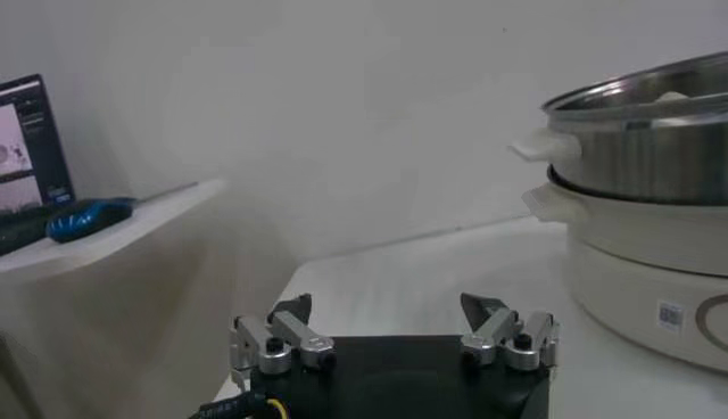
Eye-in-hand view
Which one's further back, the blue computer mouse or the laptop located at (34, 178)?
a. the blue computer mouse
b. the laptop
b. the laptop

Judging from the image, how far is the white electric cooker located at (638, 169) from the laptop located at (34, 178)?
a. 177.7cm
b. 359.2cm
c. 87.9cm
c. 87.9cm

